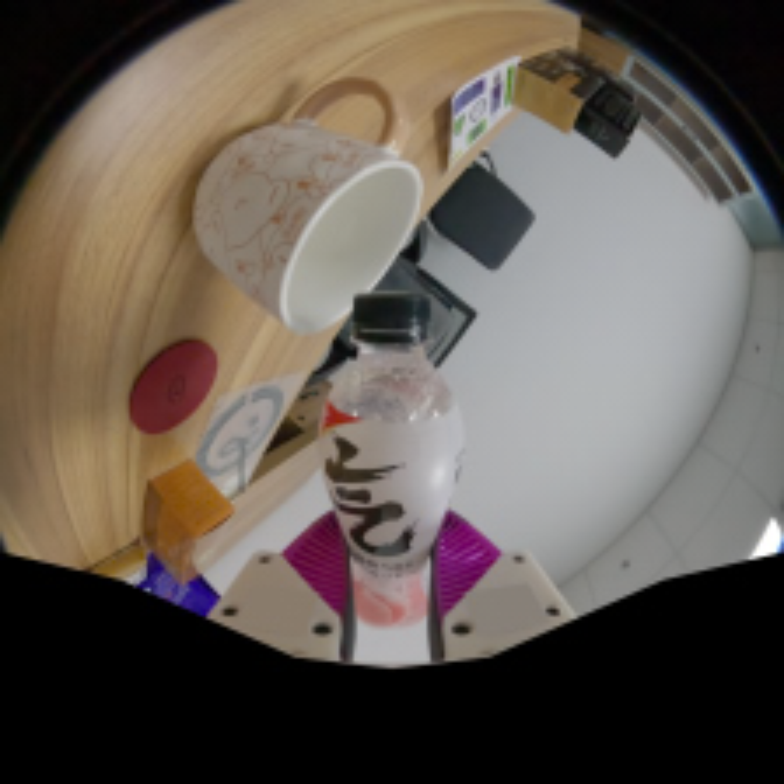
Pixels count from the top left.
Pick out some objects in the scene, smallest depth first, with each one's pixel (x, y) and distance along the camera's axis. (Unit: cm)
white mug: [302, 218]; 7.9 cm
red round coaster: [180, 376]; 18.7 cm
orange box: [183, 502]; 22.6 cm
black square object: [449, 320]; 102.6 cm
black square object: [481, 215]; 107.8 cm

